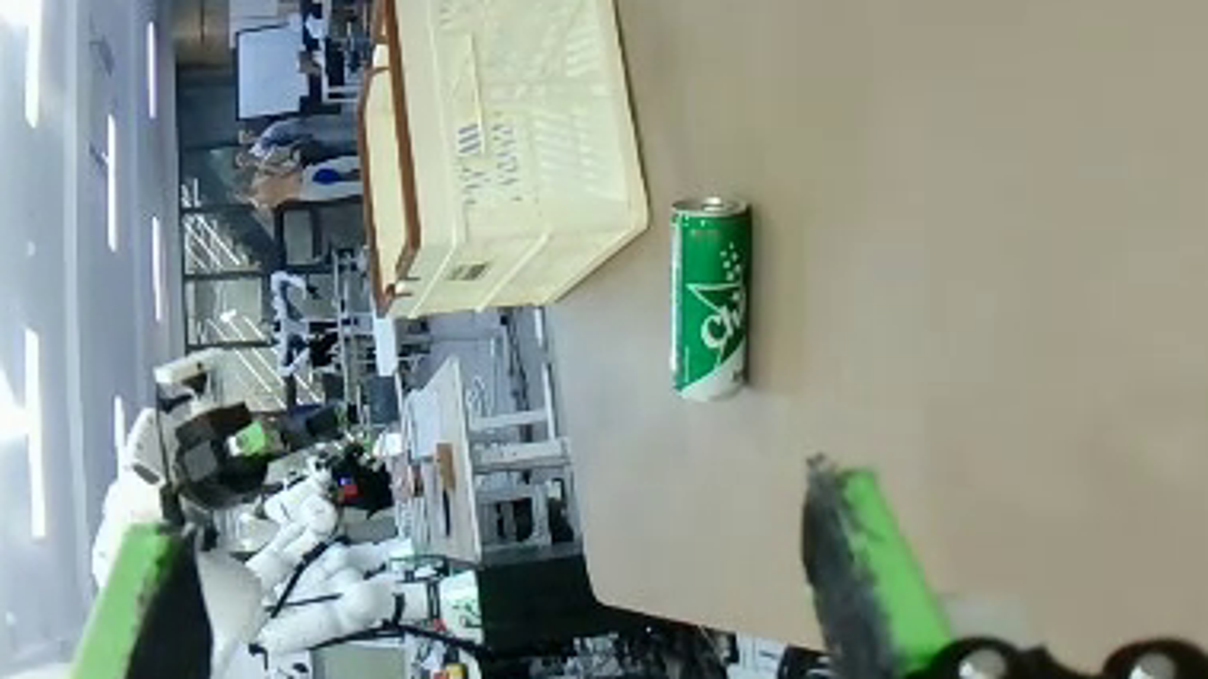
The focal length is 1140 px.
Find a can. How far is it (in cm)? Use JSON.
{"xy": [712, 294], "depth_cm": 77.2}
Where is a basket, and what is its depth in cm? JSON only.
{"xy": [517, 164], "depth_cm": 95.3}
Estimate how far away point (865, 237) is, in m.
0.612
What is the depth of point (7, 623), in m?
4.190
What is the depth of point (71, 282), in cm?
489.3
